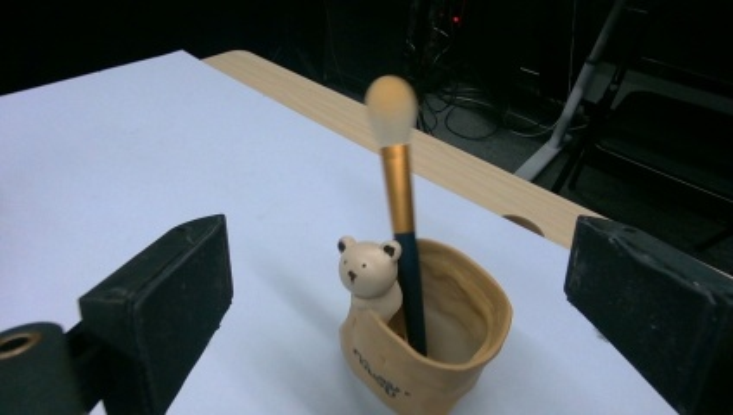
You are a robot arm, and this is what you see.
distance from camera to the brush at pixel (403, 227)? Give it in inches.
7.3 inches
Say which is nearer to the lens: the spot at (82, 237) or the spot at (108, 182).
the spot at (82, 237)
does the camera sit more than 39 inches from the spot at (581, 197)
yes
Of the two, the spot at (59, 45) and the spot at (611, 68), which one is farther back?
the spot at (611, 68)
